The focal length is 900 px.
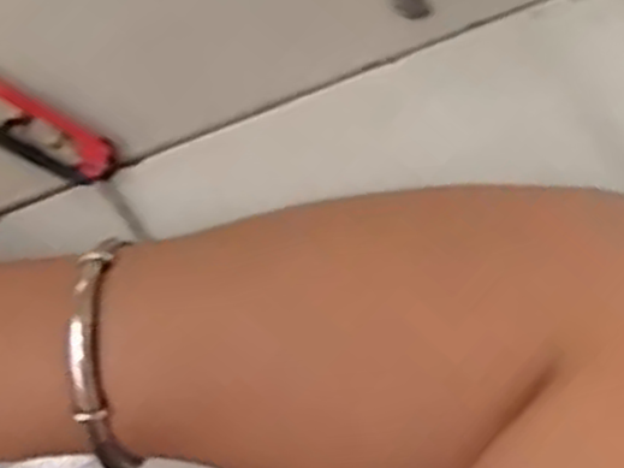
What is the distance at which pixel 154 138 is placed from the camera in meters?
0.32

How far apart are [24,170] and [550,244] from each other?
0.18 m

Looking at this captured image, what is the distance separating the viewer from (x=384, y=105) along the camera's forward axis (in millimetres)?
313

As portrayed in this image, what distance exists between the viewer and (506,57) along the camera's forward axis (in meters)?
0.31

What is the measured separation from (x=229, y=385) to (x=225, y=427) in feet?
0.04

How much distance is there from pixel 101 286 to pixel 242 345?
42mm

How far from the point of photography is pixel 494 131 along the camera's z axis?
31.0 cm

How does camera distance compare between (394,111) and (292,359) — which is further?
(394,111)

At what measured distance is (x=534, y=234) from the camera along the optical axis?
237 millimetres

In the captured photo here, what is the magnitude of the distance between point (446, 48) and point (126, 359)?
14.9cm

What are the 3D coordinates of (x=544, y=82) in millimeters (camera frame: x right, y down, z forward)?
(81, -53, 307)

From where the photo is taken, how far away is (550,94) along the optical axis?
1.008 feet

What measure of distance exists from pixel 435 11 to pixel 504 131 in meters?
0.05

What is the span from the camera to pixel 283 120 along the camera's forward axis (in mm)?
316

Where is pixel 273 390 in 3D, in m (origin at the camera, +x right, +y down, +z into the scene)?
(-0.009, 0.040, 0.245)

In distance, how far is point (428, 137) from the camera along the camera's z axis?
0.31 meters

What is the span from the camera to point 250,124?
317 millimetres

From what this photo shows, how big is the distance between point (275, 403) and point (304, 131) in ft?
0.34

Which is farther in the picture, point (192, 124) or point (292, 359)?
point (192, 124)

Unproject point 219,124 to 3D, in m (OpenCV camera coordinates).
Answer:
(-0.031, -0.038, 0.318)

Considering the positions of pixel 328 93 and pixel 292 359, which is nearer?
pixel 292 359
